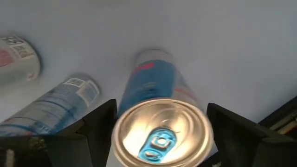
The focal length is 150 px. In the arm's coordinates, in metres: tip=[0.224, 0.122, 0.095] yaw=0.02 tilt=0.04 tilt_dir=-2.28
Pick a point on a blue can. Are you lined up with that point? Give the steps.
Blue can: pixel (160, 125)
Spot straight below the gripper: (164, 110)
Error right in the image ~ -0.004 m
Error up in the image ~ 0.005 m (measured in the arm's xy plane; from this camera angle, the point appears below the landing spot)
Image right, in the arm's axes = (cos(yaw), sin(yaw)) = (cos(0.02), sin(0.02)) = (1.000, 0.020)
Image up, in the arm's axes = (-sin(yaw), cos(yaw)) = (-0.020, 1.000)
Move = error right * image right + error up * image up = -0.004 * (1.000, 0.020) + 0.005 * (-0.020, 1.000) = (-0.004, 0.005) m
Target = tip + move = (0.224, 0.122) + (-0.004, 0.005) = (0.220, 0.127) m
Distance to move = sqrt((-0.004)**2 + 0.005**2) = 0.006 m
Lined up (within 0.02 m)? 0.006 < 0.02, so yes
